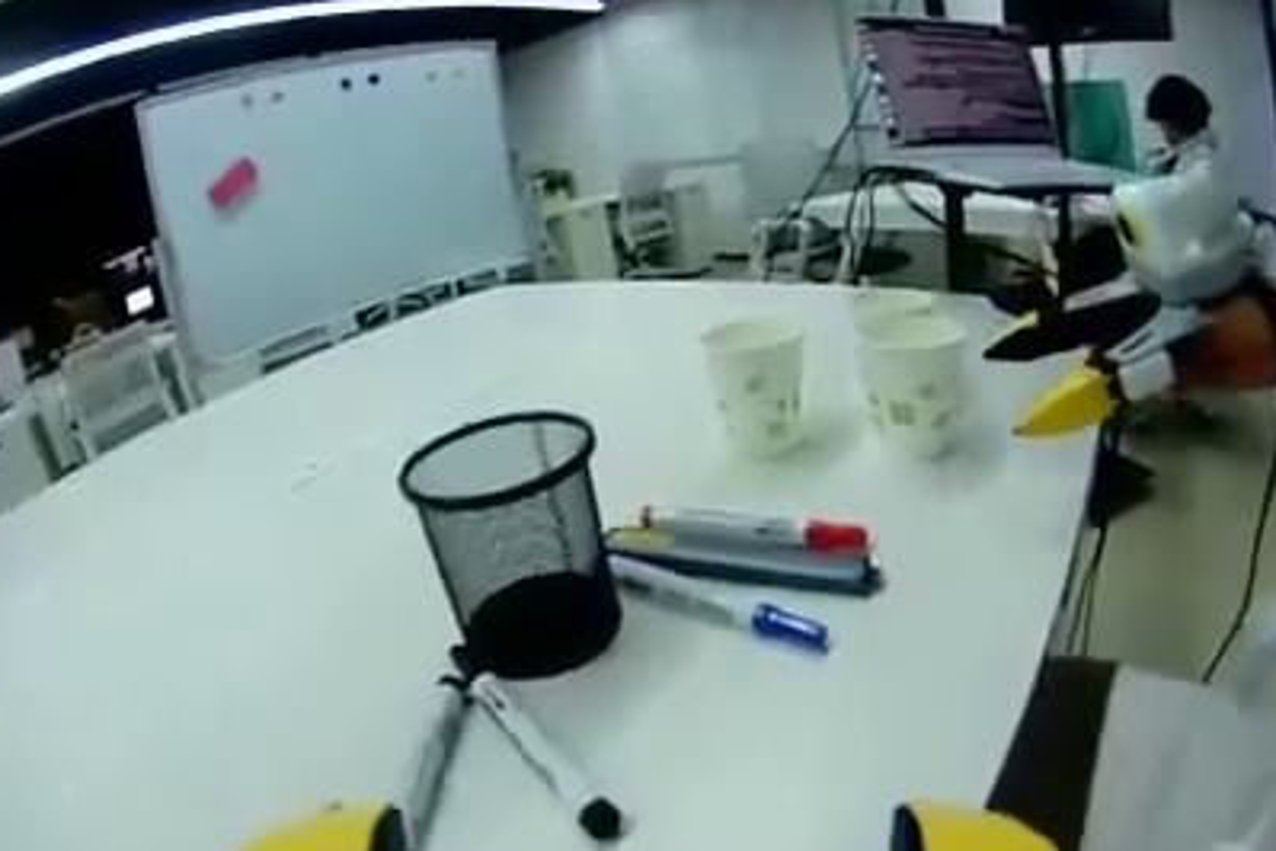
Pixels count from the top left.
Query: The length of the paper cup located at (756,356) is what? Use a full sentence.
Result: The actual length of the paper cup located at (756,356) is close to 98 millimeters.
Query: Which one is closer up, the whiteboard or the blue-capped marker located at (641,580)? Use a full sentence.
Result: Checking the whiteboard against the blue-capped marker located at (641,580), the one with less depth is the blue-capped marker.
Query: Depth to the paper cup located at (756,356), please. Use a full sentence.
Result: The camera sees the paper cup located at (756,356) at a depth of 422 millimeters.
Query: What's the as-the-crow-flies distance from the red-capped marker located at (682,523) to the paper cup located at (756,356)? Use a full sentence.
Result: The real-world distance between the red-capped marker located at (682,523) and the paper cup located at (756,356) is approximately 122 millimeters.
